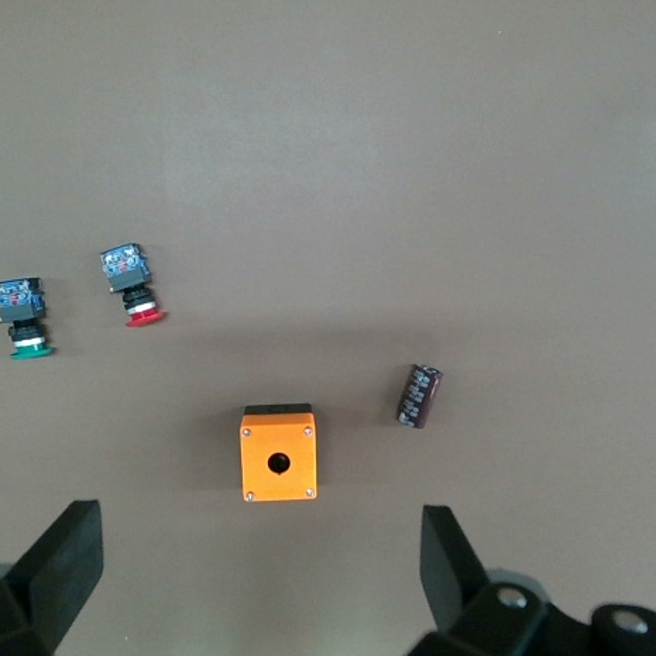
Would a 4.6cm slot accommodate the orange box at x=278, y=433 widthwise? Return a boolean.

False

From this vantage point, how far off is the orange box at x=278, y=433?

52.3cm

